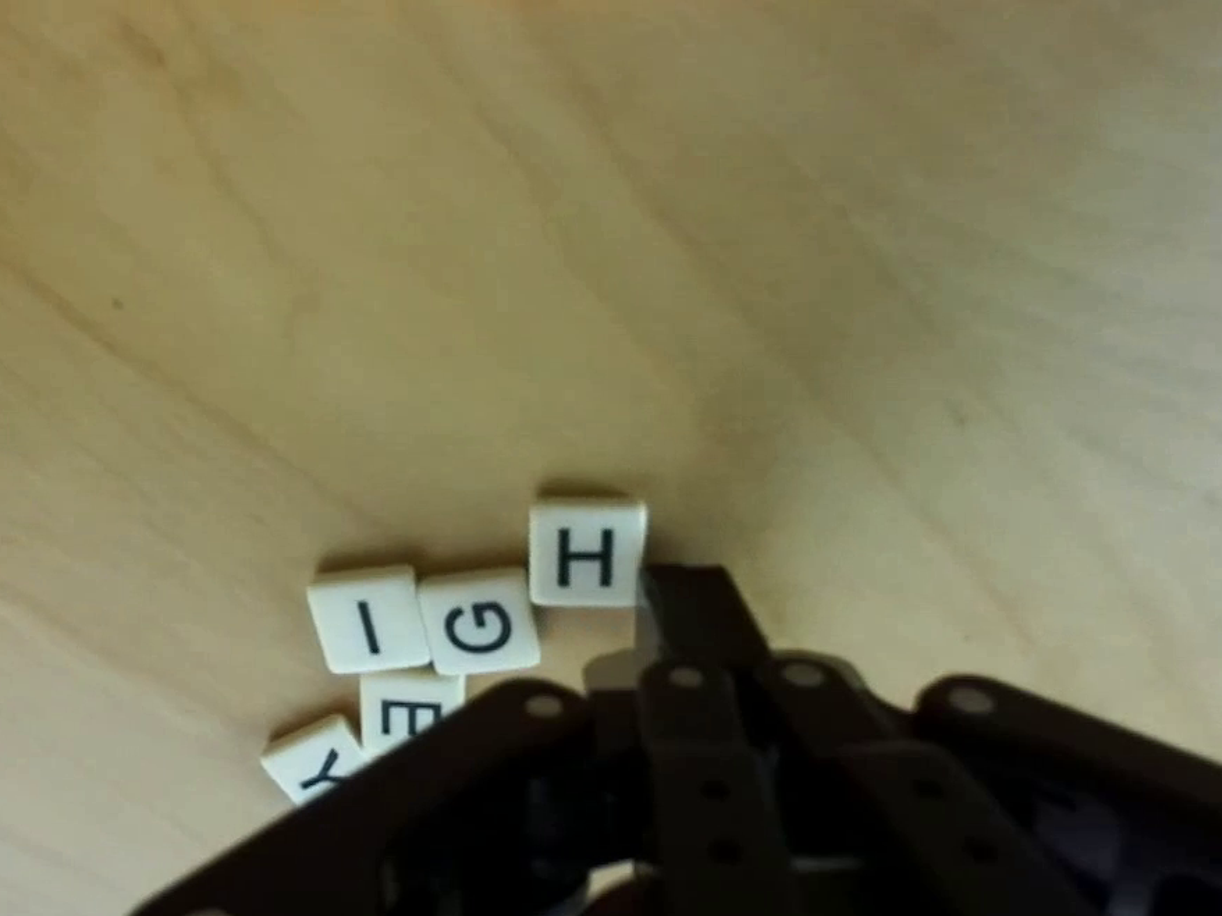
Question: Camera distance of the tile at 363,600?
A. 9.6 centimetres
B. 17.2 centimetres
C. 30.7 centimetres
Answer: B.

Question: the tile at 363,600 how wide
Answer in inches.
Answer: 0.7 inches

